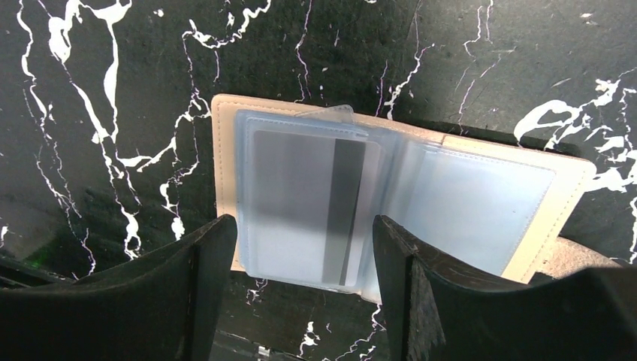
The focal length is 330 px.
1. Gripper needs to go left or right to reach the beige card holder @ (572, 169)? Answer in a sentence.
From the hand's current position, the beige card holder @ (572, 169) is to the right.
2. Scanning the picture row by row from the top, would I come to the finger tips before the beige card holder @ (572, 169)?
No.
